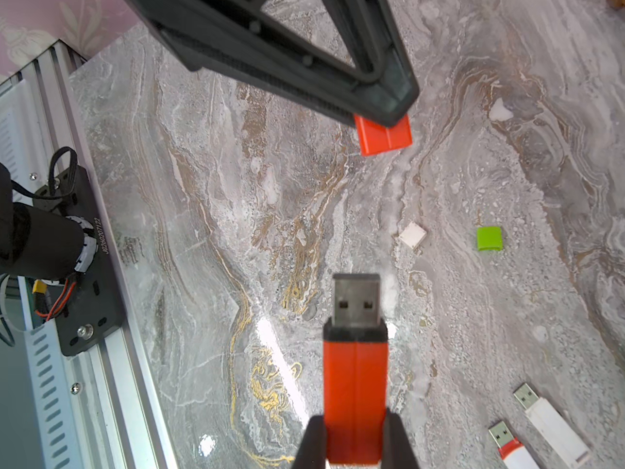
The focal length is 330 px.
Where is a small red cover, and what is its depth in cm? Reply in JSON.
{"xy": [384, 137], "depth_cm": 10.4}
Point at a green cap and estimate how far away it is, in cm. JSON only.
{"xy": [488, 239], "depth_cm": 25.8}
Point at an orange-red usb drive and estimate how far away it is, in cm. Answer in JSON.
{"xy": [356, 387], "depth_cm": 7.9}
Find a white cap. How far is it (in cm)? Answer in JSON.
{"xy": [413, 234], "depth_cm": 27.3}
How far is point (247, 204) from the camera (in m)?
0.325
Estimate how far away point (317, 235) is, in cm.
30.0
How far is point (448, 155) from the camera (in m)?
0.289
